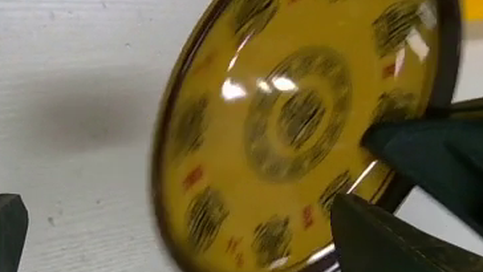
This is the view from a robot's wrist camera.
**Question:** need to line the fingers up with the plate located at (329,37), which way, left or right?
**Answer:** My answer: right.

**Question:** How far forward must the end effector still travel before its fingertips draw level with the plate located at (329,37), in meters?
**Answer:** Around 0.084 meters forward.

